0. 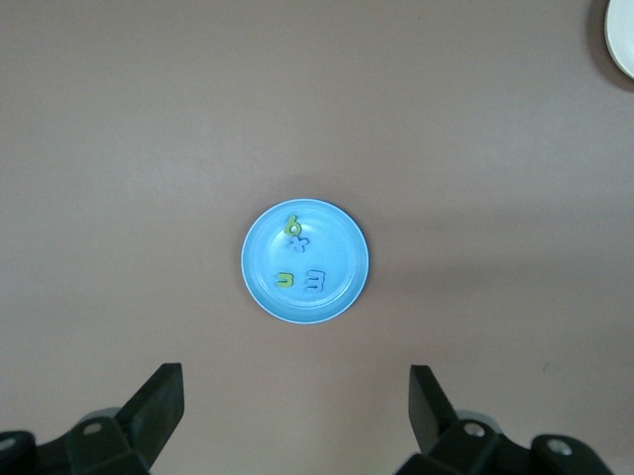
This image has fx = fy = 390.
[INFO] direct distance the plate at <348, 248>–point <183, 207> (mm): 273
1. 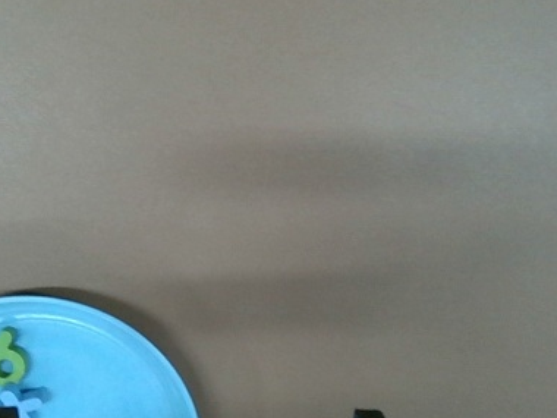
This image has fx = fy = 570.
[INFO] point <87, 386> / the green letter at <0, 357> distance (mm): 54
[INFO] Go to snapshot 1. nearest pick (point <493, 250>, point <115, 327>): point <115, 327>
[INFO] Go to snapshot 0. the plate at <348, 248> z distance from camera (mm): 616
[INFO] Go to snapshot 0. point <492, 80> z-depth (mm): 586
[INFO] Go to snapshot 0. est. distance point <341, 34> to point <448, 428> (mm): 597
